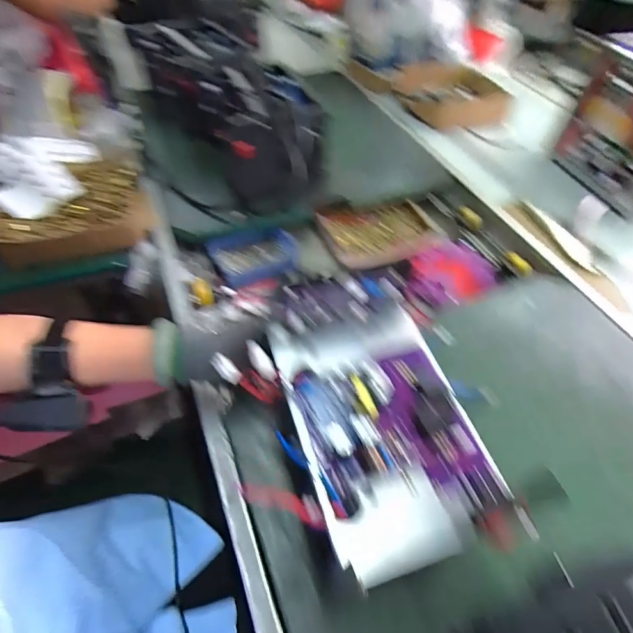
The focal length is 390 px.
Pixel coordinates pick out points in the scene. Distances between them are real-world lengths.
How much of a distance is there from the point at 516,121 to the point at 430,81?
376 millimetres

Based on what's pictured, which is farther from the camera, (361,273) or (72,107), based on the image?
(72,107)

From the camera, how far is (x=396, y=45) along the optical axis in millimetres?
982

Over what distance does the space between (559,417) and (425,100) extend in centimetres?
82.0

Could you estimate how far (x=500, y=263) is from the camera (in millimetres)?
722

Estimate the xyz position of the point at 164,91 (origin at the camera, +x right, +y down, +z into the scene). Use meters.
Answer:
(-0.369, -0.546, 0.937)

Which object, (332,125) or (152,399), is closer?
(332,125)

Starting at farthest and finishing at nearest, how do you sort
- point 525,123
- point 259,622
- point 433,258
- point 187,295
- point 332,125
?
point 525,123 → point 433,258 → point 332,125 → point 187,295 → point 259,622

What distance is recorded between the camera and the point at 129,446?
1176 millimetres

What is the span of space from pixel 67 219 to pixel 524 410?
2.475 ft

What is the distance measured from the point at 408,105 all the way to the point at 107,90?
0.733 m

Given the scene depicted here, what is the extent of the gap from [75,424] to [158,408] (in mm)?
823

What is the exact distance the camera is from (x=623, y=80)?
708 mm

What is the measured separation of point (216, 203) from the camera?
0.722m

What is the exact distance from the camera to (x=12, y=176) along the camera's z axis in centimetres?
64.1

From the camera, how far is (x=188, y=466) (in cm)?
119.3

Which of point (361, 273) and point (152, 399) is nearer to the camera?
point (361, 273)

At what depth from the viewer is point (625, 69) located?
0.694 metres

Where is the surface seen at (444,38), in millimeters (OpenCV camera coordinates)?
(337, -730, 1013)

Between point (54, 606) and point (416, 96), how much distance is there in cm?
114.2

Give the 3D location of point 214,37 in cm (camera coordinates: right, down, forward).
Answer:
(-23.8, -65.2, 90.1)

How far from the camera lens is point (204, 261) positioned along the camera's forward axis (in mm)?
718

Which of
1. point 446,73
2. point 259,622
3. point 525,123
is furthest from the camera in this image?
point 525,123
